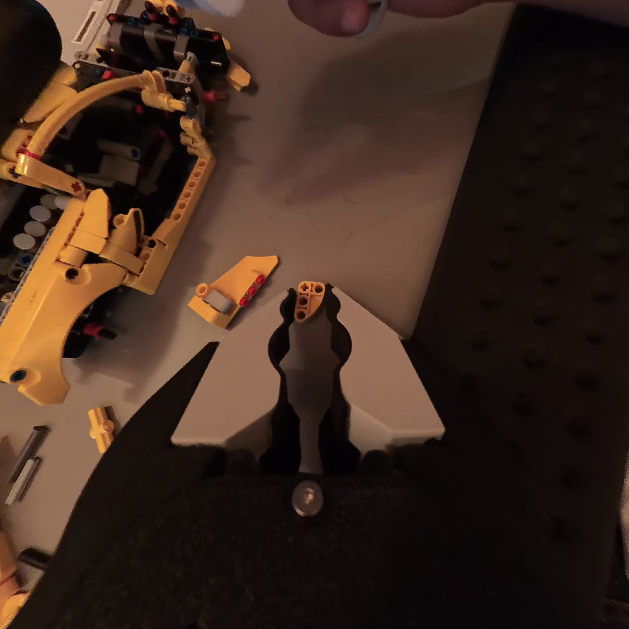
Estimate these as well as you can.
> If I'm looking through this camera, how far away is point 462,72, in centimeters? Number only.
18.2
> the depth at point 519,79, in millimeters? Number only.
158
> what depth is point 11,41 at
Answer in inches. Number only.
4.1
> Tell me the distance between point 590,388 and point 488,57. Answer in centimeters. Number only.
22.1
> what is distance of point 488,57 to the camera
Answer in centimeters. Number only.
18.3
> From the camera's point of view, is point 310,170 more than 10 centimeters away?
yes
